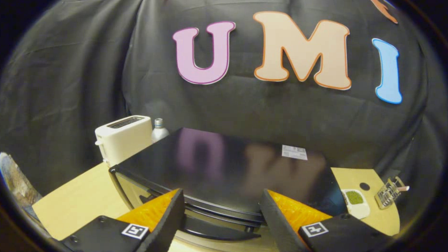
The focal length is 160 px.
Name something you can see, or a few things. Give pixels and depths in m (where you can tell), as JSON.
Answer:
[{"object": "small bottle", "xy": [158, 130], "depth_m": 0.439}, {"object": "white slot toaster", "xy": [124, 137], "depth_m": 0.418}, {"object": "black toaster oven", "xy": [222, 162], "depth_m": 0.217}, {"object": "small wire basket", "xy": [389, 191]}, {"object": "dark door handle", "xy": [215, 232]}]

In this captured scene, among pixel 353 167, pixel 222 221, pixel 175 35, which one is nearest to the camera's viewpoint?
pixel 222 221

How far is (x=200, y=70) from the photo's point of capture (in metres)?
0.597

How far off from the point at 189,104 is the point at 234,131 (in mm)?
241

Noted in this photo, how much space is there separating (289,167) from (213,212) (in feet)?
0.446

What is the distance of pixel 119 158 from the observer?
1.334 feet

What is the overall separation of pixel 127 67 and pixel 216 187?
0.810 metres

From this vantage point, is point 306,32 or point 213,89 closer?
point 306,32

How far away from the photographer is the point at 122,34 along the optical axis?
1.801 feet

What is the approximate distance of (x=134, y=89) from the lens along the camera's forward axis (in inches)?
26.96

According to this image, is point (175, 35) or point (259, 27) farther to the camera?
point (175, 35)

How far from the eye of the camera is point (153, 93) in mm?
705

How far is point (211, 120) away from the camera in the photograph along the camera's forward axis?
0.657 metres

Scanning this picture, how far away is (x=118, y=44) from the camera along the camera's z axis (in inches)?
21.69

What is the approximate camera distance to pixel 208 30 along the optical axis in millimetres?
515

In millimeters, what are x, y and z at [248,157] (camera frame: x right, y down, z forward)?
(39, 55, 234)

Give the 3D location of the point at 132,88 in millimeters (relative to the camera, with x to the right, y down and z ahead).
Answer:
(-465, -221, 681)

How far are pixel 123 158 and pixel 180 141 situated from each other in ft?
0.971
